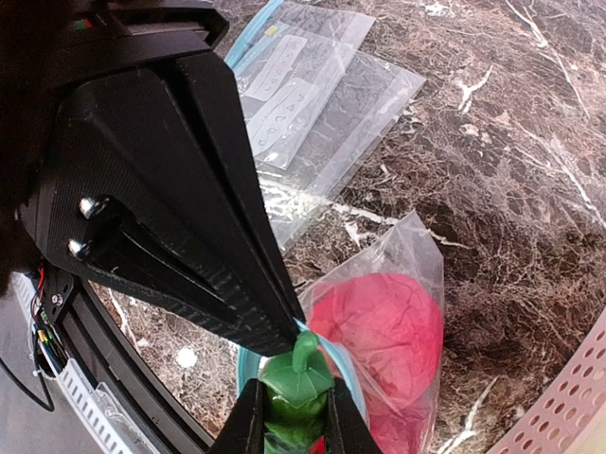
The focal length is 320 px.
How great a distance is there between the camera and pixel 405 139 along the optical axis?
0.801 ft

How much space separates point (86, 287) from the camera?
29.8 cm

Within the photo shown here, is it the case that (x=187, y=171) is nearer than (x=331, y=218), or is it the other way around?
(x=187, y=171)

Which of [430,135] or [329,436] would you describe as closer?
[329,436]

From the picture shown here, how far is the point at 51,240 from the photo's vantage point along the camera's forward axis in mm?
71

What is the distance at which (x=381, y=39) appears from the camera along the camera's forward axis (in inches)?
10.87

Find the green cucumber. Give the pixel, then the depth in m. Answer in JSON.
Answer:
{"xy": [299, 387], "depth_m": 0.080}

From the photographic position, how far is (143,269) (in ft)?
0.279

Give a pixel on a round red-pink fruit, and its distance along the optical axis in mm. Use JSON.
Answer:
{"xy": [389, 326], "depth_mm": 116}

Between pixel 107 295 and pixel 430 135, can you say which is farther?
pixel 107 295

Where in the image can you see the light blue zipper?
(242, 370)

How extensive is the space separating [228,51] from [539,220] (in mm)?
350

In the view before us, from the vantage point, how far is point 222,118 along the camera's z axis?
0.072 meters

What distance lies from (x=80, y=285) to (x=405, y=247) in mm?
328

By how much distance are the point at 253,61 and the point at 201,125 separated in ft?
0.933

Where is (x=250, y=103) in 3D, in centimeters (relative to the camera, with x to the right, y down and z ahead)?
(-4.1, -11.8, 29.2)

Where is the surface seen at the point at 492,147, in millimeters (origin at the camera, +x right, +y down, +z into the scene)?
(160, -65, 222)

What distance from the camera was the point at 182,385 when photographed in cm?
24.1

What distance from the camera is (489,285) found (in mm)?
200

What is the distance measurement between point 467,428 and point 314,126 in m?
0.267
